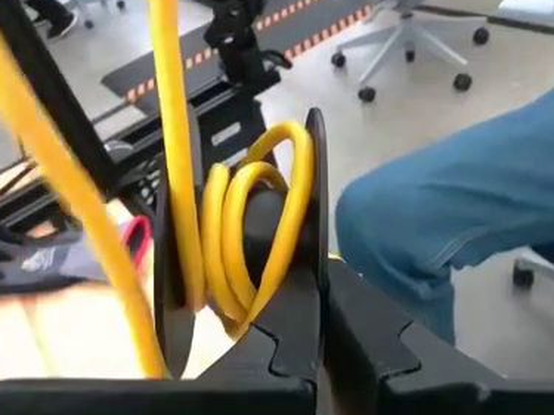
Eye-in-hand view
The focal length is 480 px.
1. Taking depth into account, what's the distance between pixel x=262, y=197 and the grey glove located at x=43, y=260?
17.6 inches
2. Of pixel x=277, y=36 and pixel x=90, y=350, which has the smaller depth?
Pixel x=90, y=350
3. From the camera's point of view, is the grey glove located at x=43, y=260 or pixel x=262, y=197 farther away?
The grey glove located at x=43, y=260
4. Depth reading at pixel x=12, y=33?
18.6 inches
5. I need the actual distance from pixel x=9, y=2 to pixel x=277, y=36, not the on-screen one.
89.5 inches
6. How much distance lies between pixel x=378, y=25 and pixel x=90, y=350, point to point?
90.9 inches
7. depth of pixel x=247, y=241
4.6 inches
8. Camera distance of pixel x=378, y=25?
93.3 inches
